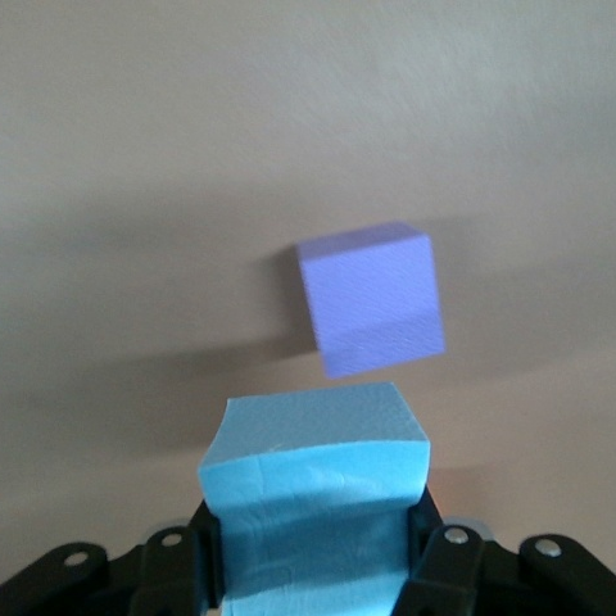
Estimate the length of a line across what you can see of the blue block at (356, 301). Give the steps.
True size ≈ 5.7 cm
Edges: (309, 311), (435, 285)
Size in pixels = √((435 − 309)² + (311 − 285)²) = 129 px
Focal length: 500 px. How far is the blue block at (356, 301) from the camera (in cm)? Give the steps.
Depth = focal length × true size / size in pixels = 500 × 5.7 / 129 = 22.1 cm
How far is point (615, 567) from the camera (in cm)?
38.5
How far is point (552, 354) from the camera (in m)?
0.318
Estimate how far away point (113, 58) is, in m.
0.234
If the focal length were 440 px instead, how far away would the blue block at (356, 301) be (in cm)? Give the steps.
Depth = focal length × true size / size in pixels = 440 × 5.7 / 129 = 19.4 cm
